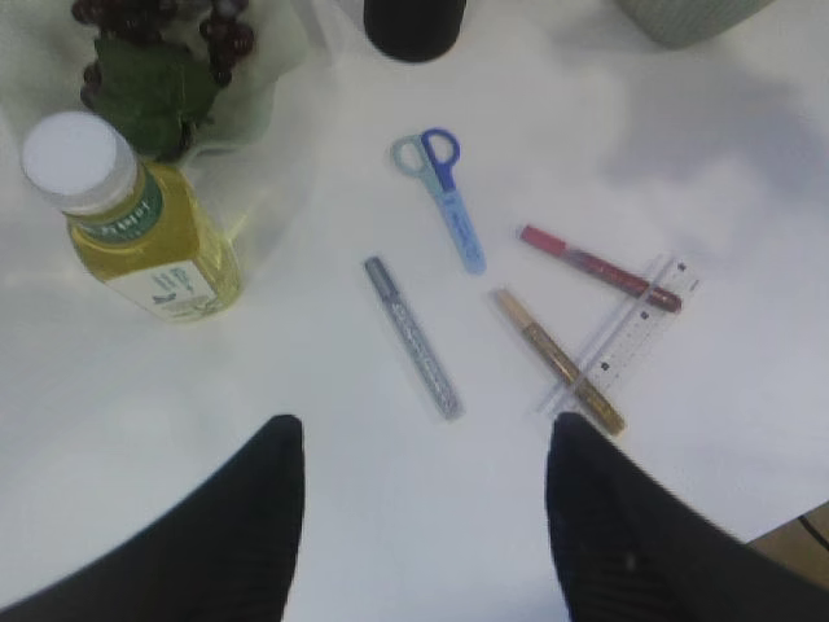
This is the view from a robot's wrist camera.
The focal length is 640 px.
**Passing an item from the spot of the blue scissors to the spot of the bottle at x=143, y=236, which image direction does it move: right or left?**
left

**Would choosing the blue scissors be an error if the request was for whichever of the blue scissors and the bottle at x=143, y=236 is further right in the image?**
no

**Suppose you skip the blue scissors except when it is nearer the camera than the bottle at x=143, y=236. Do you skip the blue scissors?**
yes

**Does the bottle at x=143, y=236 fall short of being as far from the camera as the blue scissors?**
yes

